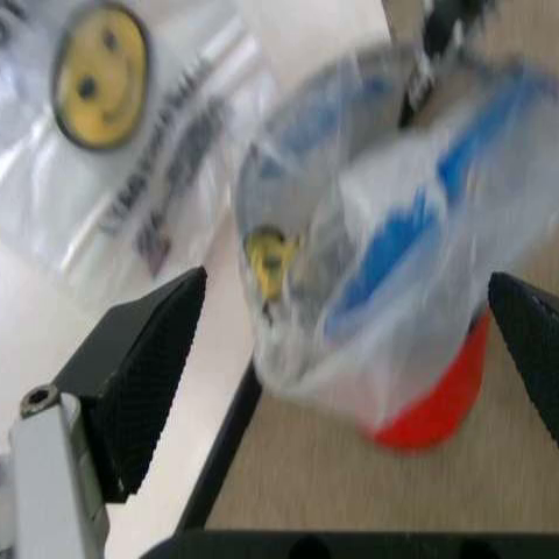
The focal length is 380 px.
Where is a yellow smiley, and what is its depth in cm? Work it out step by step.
Position in the image: (101, 70)
Edge pixels: (54, 73), (147, 79)
Size in pixels = sqrt((147 - 54)**2 + (79 - 73)**2) = 93 px
Physical size ~ 9.2 cm
Depth = focal length * physical size / size in pixels = 380 * 9.2 / 93 = 37.6 cm
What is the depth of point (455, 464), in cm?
46.7
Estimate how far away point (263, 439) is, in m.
0.624
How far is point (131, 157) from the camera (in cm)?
40.0
